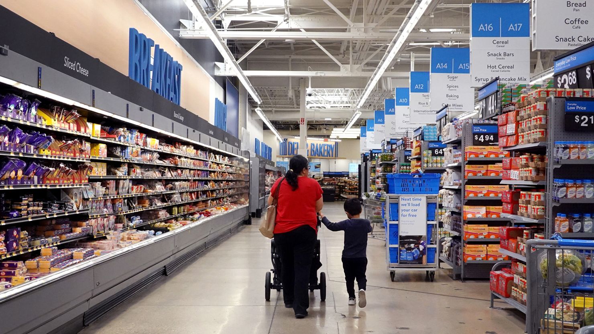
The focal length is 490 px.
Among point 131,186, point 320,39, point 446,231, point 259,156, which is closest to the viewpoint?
point 131,186

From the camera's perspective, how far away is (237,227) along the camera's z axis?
14.2m

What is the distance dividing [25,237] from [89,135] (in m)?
1.42

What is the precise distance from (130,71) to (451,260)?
20.1ft

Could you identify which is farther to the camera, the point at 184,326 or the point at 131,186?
the point at 131,186

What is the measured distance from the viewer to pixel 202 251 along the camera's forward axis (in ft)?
30.7

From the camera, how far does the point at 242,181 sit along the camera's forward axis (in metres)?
15.9

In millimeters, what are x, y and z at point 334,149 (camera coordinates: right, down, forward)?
(2903, -1381, 38312)

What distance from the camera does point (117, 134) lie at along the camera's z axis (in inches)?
235

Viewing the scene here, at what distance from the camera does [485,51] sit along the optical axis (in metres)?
7.63

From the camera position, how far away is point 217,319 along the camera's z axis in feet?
15.7

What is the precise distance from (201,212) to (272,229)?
6104 millimetres

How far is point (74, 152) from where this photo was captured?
4.86 m

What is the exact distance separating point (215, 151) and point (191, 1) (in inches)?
198

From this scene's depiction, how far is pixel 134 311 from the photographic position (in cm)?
504

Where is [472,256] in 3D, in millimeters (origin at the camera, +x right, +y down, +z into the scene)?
(2418, 1230, 6762)

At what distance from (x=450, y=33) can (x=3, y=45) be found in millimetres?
12689

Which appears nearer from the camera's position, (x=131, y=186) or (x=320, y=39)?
(x=131, y=186)

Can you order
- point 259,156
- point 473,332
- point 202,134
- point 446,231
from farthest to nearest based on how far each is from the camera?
point 259,156
point 202,134
point 446,231
point 473,332

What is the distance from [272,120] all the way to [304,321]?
2777 cm

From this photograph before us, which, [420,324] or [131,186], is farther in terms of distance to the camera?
[131,186]

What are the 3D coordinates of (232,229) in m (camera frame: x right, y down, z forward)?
(-1.73, 1.66, 13.05)

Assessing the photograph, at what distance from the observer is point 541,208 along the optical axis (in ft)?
15.0
